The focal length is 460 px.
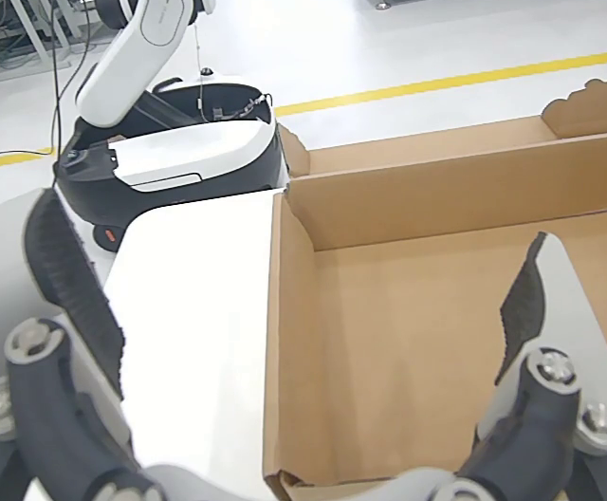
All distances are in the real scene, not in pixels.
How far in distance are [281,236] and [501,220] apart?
0.190m

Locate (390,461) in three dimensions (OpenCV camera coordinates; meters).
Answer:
(0.048, 0.118, 0.262)

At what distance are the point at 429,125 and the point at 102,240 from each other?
1.309m

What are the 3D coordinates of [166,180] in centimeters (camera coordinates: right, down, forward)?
(-38.8, -19.7, 126.5)

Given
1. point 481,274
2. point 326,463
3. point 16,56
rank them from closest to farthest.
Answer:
point 326,463 → point 481,274 → point 16,56

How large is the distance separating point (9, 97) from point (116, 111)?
2029 mm

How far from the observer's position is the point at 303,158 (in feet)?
1.788

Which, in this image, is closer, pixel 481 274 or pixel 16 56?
pixel 481 274

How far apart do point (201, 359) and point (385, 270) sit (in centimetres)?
15.7

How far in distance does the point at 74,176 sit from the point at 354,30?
195.4 cm

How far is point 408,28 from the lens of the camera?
2487 millimetres

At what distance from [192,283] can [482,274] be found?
238 millimetres

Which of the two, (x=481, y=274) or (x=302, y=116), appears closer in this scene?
(x=481, y=274)

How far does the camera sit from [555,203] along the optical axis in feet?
1.201

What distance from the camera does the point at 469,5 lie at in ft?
8.471

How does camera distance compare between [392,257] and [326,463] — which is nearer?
[326,463]

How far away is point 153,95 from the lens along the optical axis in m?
1.551

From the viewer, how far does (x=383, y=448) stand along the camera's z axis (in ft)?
0.877

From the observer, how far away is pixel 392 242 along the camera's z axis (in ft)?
1.263

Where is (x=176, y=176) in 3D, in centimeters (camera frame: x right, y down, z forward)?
(-35.7, -21.0, 126.1)

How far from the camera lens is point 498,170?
1.163 feet

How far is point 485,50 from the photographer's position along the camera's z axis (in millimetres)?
2178

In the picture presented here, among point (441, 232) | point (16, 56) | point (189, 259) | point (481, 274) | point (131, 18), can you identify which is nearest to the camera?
point (481, 274)
